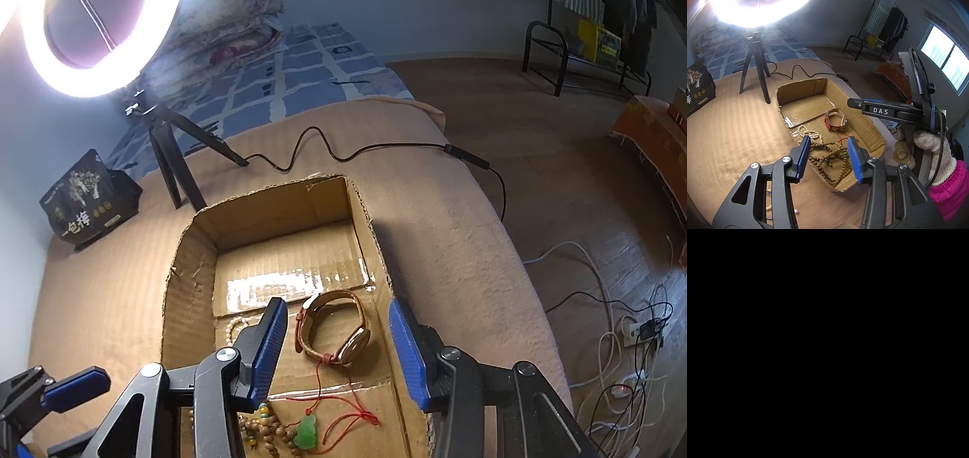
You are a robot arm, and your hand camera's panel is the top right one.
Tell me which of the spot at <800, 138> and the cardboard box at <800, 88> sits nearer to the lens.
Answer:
The spot at <800, 138>
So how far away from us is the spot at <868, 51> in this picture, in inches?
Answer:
86.0 inches
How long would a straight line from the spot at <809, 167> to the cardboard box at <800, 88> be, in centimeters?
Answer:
20.6 centimeters
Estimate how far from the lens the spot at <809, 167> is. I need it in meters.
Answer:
0.208 meters
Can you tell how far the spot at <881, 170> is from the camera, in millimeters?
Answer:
57 millimeters
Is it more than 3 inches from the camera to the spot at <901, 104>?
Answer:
Yes
